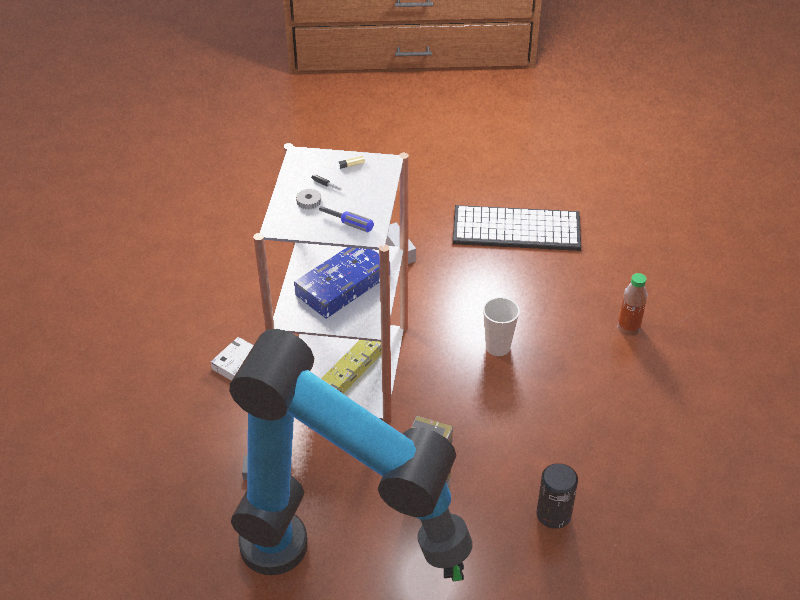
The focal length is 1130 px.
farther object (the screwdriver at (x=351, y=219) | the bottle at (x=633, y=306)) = the bottle
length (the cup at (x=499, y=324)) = 0.4 ft
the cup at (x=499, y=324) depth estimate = 7.6 ft
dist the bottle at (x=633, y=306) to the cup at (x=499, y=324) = 1.0 ft
